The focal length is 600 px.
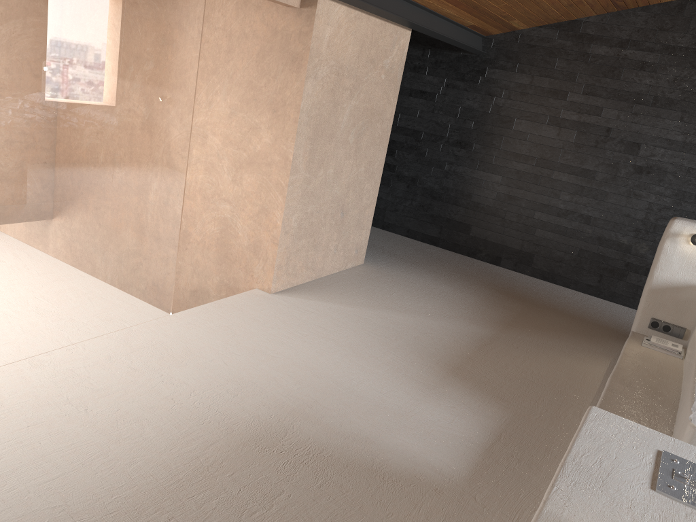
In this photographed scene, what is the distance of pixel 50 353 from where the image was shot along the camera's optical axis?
10.3ft

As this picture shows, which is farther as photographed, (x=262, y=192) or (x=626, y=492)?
(x=262, y=192)

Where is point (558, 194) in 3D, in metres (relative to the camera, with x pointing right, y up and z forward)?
(2.14, 0.66, 6.14)

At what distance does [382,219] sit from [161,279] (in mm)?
3850

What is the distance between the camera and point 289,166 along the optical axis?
425cm

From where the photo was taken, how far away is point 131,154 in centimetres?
321

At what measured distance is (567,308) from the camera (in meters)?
5.58

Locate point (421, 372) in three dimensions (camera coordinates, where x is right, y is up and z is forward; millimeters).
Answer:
(458, -702, 3741)

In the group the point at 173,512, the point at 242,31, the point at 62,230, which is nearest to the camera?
the point at 173,512

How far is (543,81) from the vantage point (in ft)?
19.8

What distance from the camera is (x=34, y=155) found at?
2.76 metres

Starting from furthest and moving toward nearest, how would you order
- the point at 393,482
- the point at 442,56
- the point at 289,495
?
the point at 442,56
the point at 393,482
the point at 289,495

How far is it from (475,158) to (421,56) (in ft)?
4.19

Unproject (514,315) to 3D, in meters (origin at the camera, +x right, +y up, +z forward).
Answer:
(1.41, -0.47, 5.10)

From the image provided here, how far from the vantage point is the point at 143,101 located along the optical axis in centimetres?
318

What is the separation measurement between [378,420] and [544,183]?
3.93 m

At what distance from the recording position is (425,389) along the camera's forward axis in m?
3.54

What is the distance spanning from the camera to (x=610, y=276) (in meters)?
6.02

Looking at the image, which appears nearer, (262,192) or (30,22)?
(30,22)

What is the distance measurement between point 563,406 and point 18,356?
120 inches

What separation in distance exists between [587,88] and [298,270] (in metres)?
3.40

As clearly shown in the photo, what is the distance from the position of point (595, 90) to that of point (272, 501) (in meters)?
5.05
